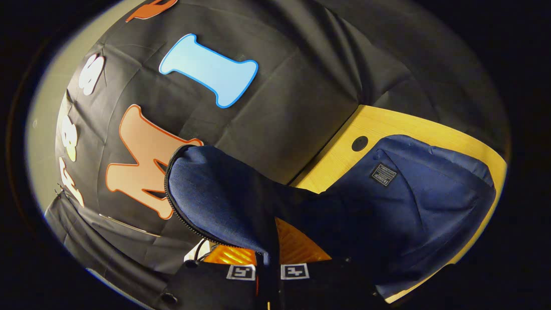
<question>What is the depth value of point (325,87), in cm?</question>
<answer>43.9</answer>
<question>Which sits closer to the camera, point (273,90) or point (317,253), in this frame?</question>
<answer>point (317,253)</answer>
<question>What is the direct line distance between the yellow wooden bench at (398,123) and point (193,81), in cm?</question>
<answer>60.1</answer>
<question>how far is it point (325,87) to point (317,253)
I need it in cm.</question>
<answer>48.9</answer>
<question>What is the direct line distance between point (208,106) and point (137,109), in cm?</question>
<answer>24.4</answer>
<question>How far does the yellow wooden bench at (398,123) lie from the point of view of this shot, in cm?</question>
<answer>34.9</answer>
